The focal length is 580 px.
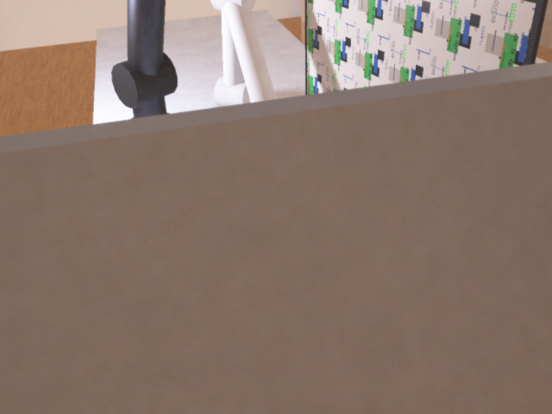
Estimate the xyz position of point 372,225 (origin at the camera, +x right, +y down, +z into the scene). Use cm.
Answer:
(5.6, 1.1, 34.0)

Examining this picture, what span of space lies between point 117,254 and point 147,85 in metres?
1.008

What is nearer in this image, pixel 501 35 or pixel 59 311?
pixel 59 311

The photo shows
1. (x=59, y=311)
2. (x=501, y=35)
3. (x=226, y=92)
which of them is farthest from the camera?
(x=226, y=92)

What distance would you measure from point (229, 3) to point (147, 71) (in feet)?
0.824

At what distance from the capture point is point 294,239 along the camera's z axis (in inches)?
13.02

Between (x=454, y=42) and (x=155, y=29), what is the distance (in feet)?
2.072

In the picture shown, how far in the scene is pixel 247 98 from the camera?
1.206 m

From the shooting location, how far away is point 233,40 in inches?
45.39

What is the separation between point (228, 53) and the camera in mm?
1168

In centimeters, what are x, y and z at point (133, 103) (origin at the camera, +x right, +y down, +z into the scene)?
(-31.9, -23.0, 126.9)

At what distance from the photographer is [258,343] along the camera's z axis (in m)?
0.366

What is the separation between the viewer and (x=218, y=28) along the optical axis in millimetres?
2175

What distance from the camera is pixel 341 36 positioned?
3.476ft

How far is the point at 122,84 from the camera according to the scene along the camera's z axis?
4.167 feet

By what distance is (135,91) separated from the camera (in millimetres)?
1240

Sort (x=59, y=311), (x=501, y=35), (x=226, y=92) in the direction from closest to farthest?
1. (x=59, y=311)
2. (x=501, y=35)
3. (x=226, y=92)

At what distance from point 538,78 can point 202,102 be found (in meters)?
1.291

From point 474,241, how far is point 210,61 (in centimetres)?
158.2

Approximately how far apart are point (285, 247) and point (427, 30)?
2.090 ft

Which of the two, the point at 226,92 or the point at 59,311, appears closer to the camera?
the point at 59,311

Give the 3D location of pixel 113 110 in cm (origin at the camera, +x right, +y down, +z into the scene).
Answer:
(-43.4, -25.7, 151.7)
